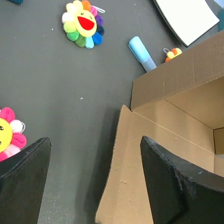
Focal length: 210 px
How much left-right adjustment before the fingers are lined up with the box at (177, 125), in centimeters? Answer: 16.2 cm to the right.
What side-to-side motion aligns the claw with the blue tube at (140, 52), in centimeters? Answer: 8.0 cm to the right.
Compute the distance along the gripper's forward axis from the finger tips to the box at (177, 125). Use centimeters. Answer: ~17.0 cm.
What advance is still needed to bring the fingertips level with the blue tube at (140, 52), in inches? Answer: ~9.6 in.
